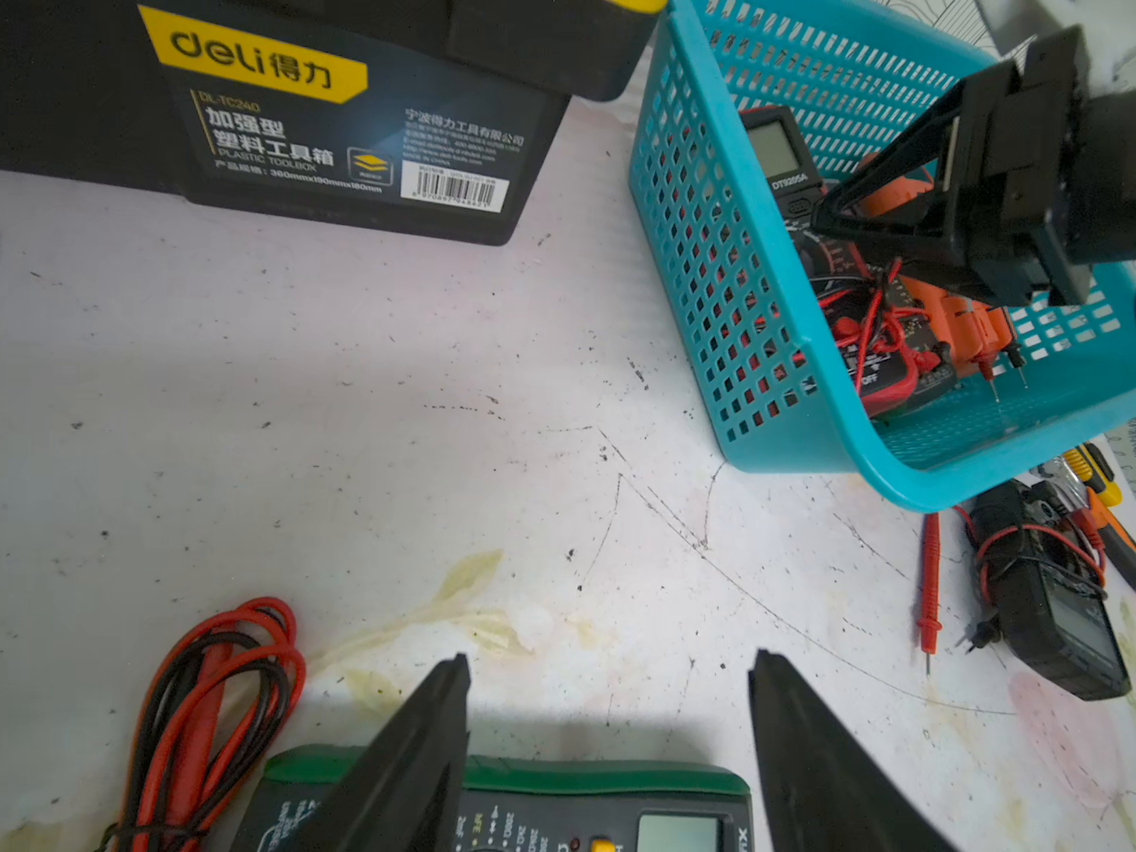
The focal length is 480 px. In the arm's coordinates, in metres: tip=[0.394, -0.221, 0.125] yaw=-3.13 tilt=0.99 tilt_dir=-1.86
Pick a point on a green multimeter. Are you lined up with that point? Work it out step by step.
Green multimeter: pixel (531, 801)
Where the gripper would land if lowered straight down: (502, 676)
Error right in the picture ~ 0.007 m
Error up in the picture ~ -0.033 m
Picture right, in the arm's axes = (cos(yaw), sin(yaw)) = (cos(-3.13), sin(-3.13)) = (-1.000, -0.012)
Picture up, in the arm's axes = (-sin(yaw), cos(yaw)) = (0.012, -1.000)
Move = error right * picture right + error up * picture up = 0.007 * (-1.000, -0.012) + (-0.033) * (0.012, -1.000) = (-0.007, 0.033) m
New position = tip + move = (0.394, -0.221) + (-0.007, 0.033) = (0.387, -0.188) m
Distance to move = sqrt((-0.007)**2 + 0.033**2) = 0.034 m
Lined up (within 0.02 m)? 0.034 >= 0.02, so no
